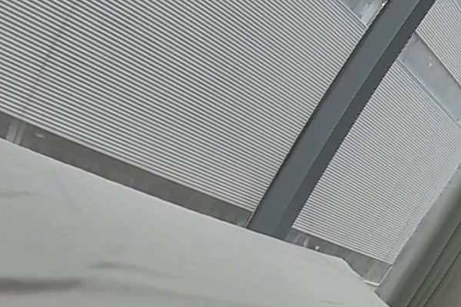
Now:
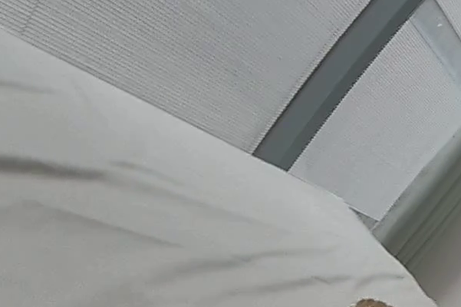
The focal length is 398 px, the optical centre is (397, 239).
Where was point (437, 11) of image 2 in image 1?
[425, 50]
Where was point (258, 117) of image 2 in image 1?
[255, 179]
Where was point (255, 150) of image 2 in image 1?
[252, 216]
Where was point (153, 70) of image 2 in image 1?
[137, 153]
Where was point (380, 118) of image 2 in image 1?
[373, 173]
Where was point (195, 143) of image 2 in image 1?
[184, 224]
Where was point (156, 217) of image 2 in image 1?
out of view
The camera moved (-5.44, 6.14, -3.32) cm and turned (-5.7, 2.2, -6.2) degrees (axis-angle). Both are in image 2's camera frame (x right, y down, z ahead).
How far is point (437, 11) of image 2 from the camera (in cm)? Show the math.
In image 1: (425, 50)
Lens distortion: too large to triangulate
Depth by eye ≈ 147.7 cm
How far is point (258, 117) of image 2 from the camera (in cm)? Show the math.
In image 1: (255, 179)
Lens distortion: too large to triangulate
Depth by eye ≈ 143.3 cm
